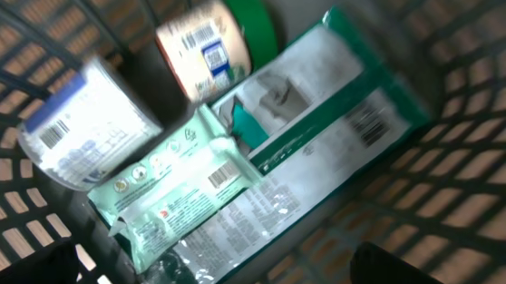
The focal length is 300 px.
Q1. Not the length, the width: how wide is the barcode at (367, 123)?
[a] 15 millimetres
[b] 28 millimetres
[c] 52 millimetres
A1. b

Q2. How wide is the pale green packet at (202, 184) where the fingers would close on it?
[a] 50 millimetres
[b] 25 millimetres
A2. a

Q3. How long is the pale green packet at (202, 184) please?
[a] 67 millimetres
[b] 19 millimetres
[c] 36 millimetres
[d] 123 millimetres
A3. d

Q4. From the camera, how far is the pale green packet at (202, 184)?
[a] 125 millimetres
[b] 251 millimetres
A4. b

